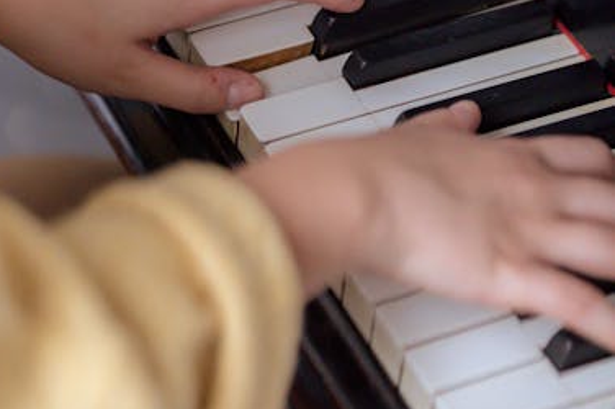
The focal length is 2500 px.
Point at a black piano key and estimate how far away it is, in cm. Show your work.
Position in the image: (448, 43)
Opposite edges: (342, 72), (552, 13)
Apparent span = sqrt((552 - 342)^2 + (72 - 13)^2) = 218 px
Physical span: about 8.5 cm
Depth = focal length * physical span / apparent span = 2500 * 8.5 / 218 = 97.5 cm
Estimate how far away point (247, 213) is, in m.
0.794
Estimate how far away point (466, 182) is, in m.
0.880
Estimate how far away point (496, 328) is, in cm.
89.1
